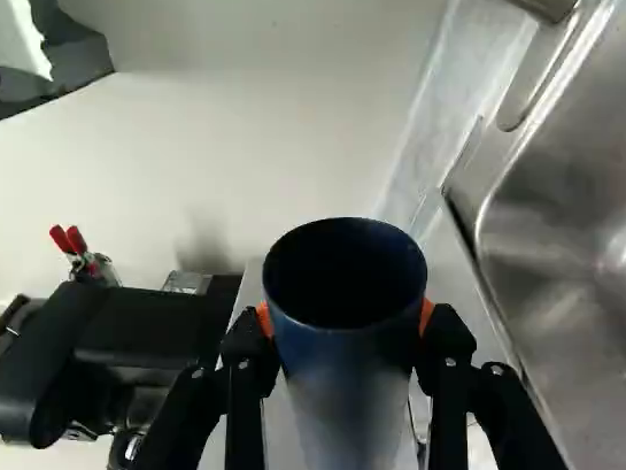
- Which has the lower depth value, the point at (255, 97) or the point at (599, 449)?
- The point at (599, 449)
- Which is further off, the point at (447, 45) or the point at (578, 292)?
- The point at (447, 45)
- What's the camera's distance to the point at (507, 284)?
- Roughly 301 millimeters
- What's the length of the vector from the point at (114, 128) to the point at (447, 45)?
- Roughly 518 millimeters
